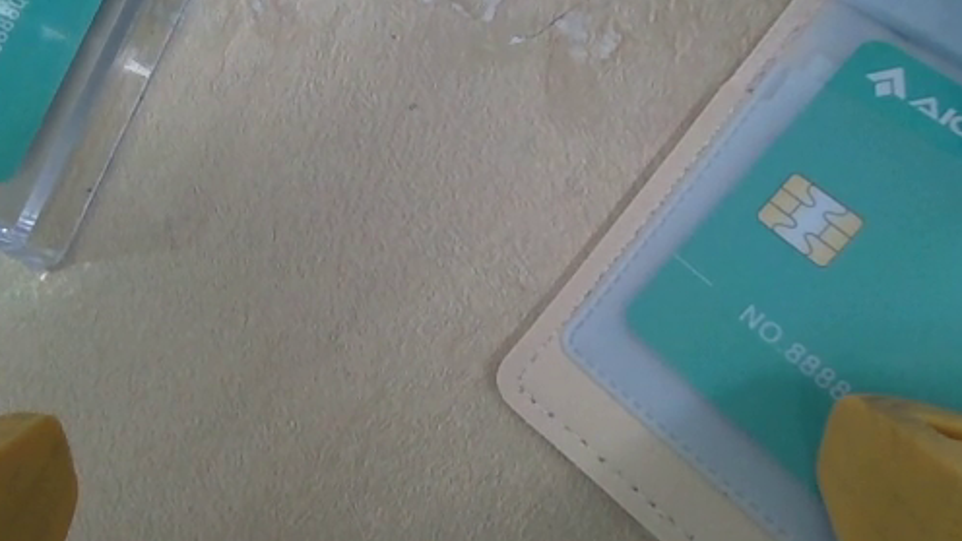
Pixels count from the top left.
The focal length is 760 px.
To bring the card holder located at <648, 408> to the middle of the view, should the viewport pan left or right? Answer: Right.
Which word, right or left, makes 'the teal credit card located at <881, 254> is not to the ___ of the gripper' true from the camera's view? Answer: Left.
